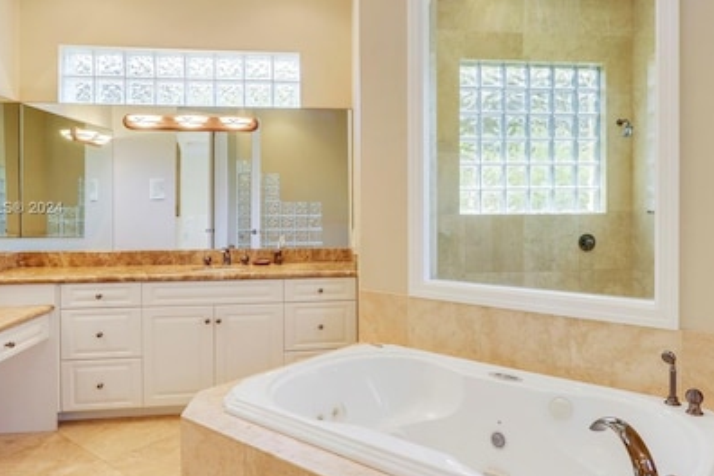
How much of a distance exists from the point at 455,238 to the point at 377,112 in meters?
0.80

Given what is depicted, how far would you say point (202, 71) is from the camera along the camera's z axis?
11.5 feet

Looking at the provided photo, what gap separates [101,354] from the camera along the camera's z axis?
9.98 feet

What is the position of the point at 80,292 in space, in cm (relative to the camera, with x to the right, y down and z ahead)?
(-154, 30, 301)

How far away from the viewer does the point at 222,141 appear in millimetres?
3414

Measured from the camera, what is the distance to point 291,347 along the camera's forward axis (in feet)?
10.1

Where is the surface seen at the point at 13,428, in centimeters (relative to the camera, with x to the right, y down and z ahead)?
(-186, 103, 301)

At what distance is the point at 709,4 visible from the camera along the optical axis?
5.28 feet

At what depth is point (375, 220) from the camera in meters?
2.69

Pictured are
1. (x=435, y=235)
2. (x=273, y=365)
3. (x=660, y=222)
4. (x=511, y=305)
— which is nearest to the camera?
(x=660, y=222)

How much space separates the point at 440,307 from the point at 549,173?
1.10 m

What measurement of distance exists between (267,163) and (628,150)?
2.24 meters

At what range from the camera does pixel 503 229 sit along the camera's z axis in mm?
2800

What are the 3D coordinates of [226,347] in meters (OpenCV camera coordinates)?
(-0.75, 0.63, 3.07)

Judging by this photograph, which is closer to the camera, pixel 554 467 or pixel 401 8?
pixel 554 467

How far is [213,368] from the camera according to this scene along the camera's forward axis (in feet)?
10.1

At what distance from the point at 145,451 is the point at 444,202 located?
2009mm

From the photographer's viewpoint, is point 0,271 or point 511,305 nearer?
point 511,305

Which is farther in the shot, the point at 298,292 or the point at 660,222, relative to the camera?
the point at 298,292

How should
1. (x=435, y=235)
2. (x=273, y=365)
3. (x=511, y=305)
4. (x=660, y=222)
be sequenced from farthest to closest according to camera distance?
(x=273, y=365)
(x=435, y=235)
(x=511, y=305)
(x=660, y=222)

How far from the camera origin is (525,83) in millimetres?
2872

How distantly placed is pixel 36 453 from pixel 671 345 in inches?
119

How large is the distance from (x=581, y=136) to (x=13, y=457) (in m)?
3.44
